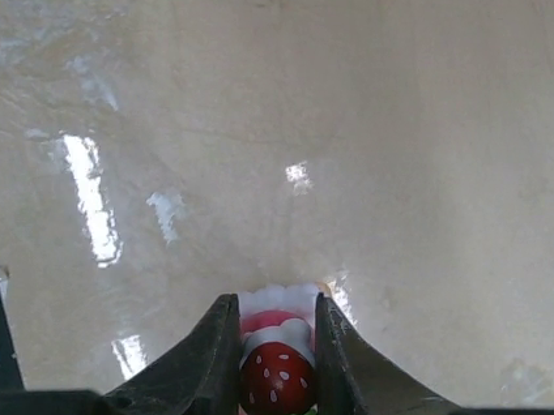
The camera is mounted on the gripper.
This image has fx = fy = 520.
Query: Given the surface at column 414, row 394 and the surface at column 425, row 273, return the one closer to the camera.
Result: the surface at column 414, row 394
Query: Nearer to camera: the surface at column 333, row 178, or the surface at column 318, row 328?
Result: the surface at column 318, row 328
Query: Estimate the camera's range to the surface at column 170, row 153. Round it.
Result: 0.21 m
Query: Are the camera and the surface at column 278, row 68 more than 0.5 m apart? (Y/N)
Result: N
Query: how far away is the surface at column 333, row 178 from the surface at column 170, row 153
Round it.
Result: 0.07 m
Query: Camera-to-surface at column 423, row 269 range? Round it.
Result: 0.21 m
